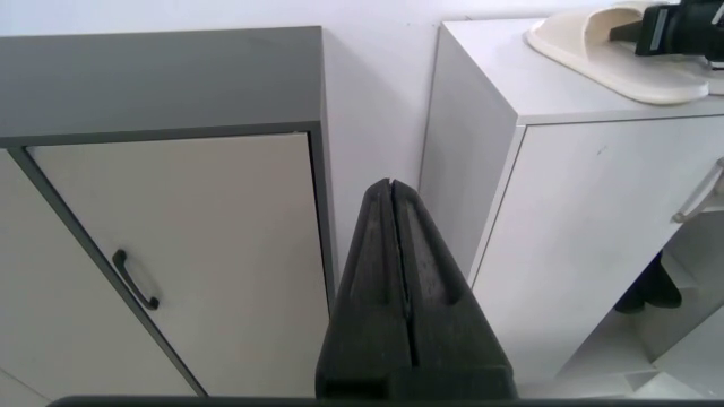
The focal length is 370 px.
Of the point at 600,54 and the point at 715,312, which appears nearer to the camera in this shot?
the point at 600,54

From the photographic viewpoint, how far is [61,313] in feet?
1.511

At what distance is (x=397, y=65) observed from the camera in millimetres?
569

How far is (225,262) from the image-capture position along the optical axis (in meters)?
0.426

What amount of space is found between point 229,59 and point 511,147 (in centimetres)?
32.6

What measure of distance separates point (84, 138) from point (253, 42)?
23.9 cm

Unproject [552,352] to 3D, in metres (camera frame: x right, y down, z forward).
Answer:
(0.351, 0.264, 0.673)

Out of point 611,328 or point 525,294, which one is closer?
point 525,294

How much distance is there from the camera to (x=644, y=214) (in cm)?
43.0

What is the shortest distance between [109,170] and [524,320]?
22.95 inches

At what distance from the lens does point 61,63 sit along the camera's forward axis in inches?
16.61

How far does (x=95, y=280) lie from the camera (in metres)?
0.426

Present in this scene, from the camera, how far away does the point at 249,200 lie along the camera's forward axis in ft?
1.205

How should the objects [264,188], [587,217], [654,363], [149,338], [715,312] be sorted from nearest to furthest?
1. [264,188]
2. [587,217]
3. [149,338]
4. [715,312]
5. [654,363]

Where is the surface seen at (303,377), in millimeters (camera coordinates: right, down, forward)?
(-102, 300, 654)

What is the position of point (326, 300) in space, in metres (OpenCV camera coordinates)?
(-0.047, 0.124, 0.497)

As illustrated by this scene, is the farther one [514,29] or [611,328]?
[611,328]

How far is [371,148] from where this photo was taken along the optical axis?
0.669 meters

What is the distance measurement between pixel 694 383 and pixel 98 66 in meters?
1.137

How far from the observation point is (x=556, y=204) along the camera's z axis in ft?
1.321

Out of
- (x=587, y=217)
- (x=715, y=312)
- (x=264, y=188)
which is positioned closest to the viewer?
(x=264, y=188)

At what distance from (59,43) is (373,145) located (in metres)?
0.465

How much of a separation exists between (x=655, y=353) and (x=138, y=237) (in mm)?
973
